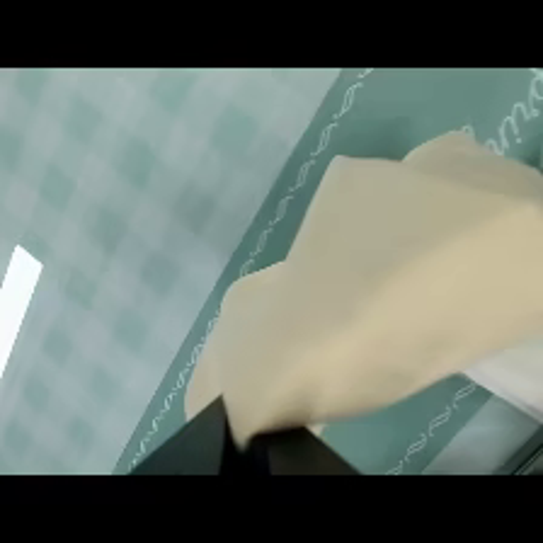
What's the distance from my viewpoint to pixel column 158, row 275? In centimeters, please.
59.0 centimeters

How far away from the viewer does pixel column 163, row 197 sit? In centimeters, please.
56.9 centimeters

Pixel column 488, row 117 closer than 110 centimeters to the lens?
yes

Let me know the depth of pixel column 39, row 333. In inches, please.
26.5 inches

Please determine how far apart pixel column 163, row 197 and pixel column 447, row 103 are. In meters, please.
0.277 meters

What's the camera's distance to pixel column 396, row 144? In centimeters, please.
46.6 centimeters

